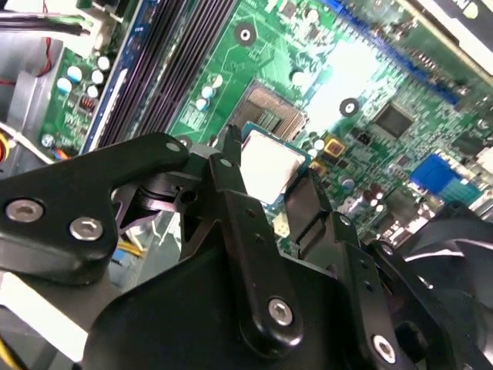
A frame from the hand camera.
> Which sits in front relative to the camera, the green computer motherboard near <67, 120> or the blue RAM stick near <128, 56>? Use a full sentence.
Comparing the green computer motherboard near <67, 120> and the blue RAM stick near <128, 56>, the smaller distance from the camera belongs to the blue RAM stick.
